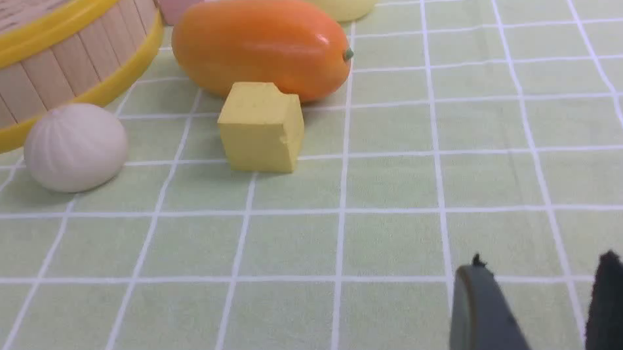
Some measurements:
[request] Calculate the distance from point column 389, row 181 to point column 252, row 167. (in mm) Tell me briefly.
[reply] The Euclidean distance from point column 389, row 181 to point column 252, row 167 measures 74 millimeters.
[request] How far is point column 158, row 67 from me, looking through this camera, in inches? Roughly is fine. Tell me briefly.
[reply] The distance between the lens and point column 158, row 67 is 16 inches.
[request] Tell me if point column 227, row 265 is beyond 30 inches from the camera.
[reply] no
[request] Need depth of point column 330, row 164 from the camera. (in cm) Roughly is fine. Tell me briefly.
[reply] The camera sees point column 330, row 164 at a depth of 32 centimeters.
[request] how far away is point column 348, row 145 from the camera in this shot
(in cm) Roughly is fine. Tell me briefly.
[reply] In this image, the depth of point column 348, row 145 is roughly 33 centimeters.
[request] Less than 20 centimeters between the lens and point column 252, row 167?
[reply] no
